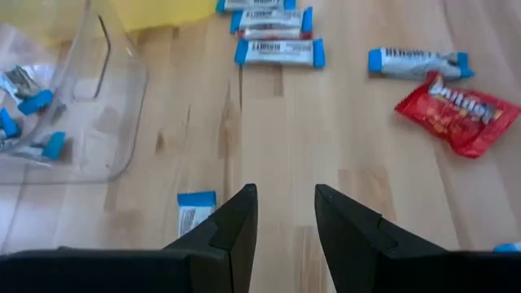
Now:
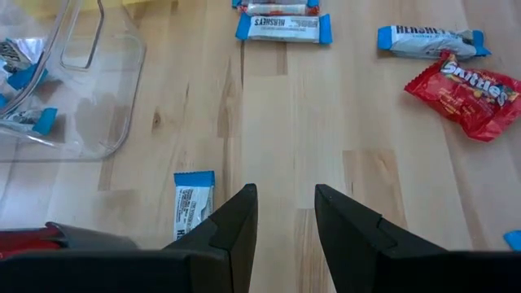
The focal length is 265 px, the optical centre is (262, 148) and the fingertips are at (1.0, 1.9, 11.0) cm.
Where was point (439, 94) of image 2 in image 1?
[427, 113]
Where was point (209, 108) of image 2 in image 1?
[210, 130]
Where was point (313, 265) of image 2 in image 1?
[311, 281]
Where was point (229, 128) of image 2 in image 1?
[229, 149]
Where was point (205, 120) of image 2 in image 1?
[206, 141]
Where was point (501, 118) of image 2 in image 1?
[486, 136]
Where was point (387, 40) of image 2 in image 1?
[378, 62]
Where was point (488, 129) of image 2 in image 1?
[474, 146]
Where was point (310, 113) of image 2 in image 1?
[305, 133]
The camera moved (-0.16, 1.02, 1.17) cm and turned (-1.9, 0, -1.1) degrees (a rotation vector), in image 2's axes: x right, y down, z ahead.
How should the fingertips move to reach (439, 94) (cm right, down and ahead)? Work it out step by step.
In image 1: (427, 113)
Lens distortion: small, but the parallax is too slight for a reliable depth
Estimated depth ≈ 22.0 cm
Right of the camera ≈ 14.9 cm
Down from the camera ≈ -4.6 cm
From the fingertips = (right, down, depth) − fingertips = (14.9, -4.6, 22.0) − (1.0, 1.9, 11.0) = (13.9, -6.5, 11.0) cm
Would the fingertips close on that exact spot? no
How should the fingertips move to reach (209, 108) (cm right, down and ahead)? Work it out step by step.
In image 1: (210, 130)
Lens distortion: small
Without the rotation = (210, 130) rotated by (1.9, 0, 1.1) degrees = (210, 120)
Parallax in y = 120 − 108 = 12 px
Pixels from centre = 120 − 148 = -28 px
Depth = (focal length × move down − pixels from centre × move ahead) ÷ parallax = (265 × 1.02 − (-28) × 1.17) ÷ 12 = (270.3 − (-32.76)) ÷ 12 = 303.06 ÷ 12 = 25.3 cm
Right of the camera = (x − centre x) × depth ÷ focal length = (209 − 262) × 25.3 ÷ 265 = -5.1 cm
Down from the camera = (y − centre y) × depth ÷ focal length = (108 − 148) × 25.3 ÷ 265 = -3.8 cm
From the fingertips = (right, down, depth) − fingertips = (-5.1, -3.8, 25.3) − (1.0, 1.9, 11.0) = (-6.1, -5.7, 14.3) cm
Would the fingertips close on that exact spot? no
